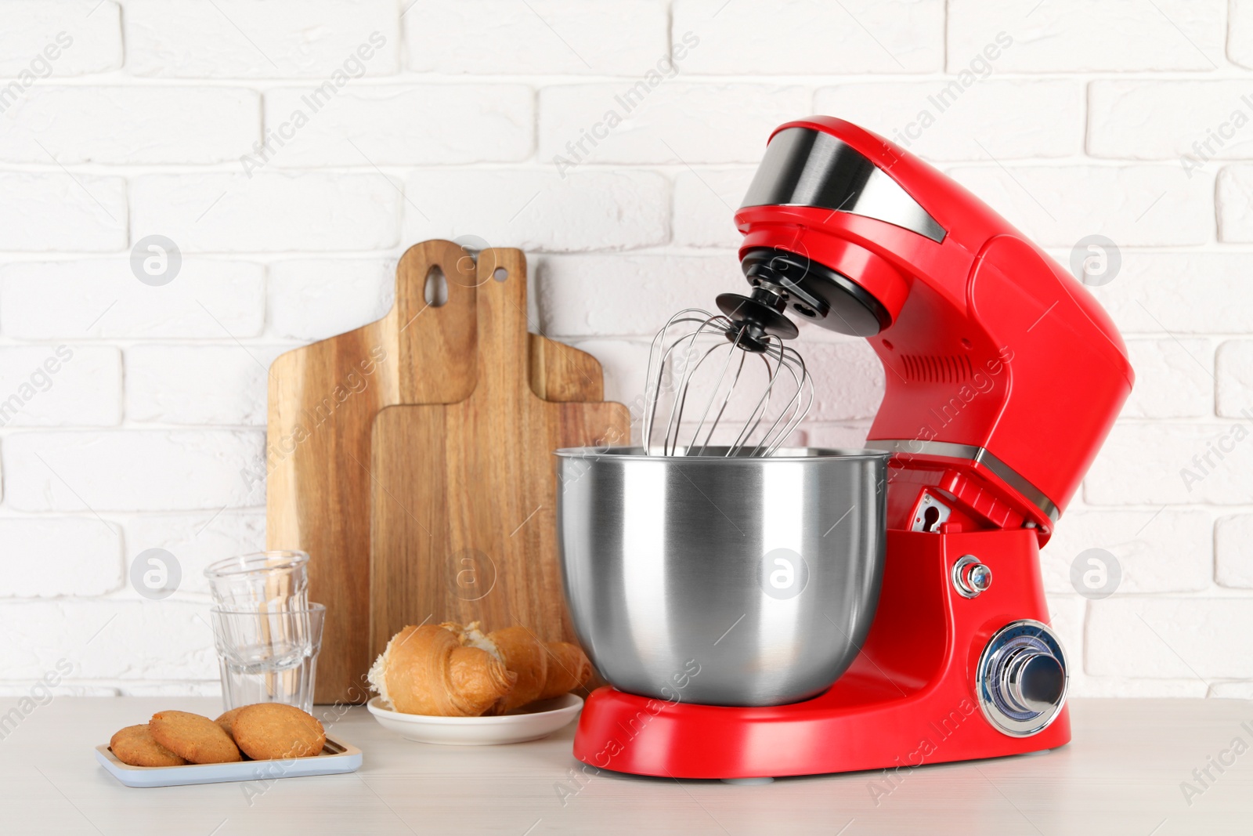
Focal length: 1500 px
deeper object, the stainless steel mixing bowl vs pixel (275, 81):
pixel (275, 81)
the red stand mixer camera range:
106.2cm
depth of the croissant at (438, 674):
109.5cm
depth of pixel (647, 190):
128.2cm
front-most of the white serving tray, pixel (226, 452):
the white serving tray
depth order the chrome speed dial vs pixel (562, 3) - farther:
pixel (562, 3)
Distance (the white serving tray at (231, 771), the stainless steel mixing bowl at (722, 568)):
36.0cm
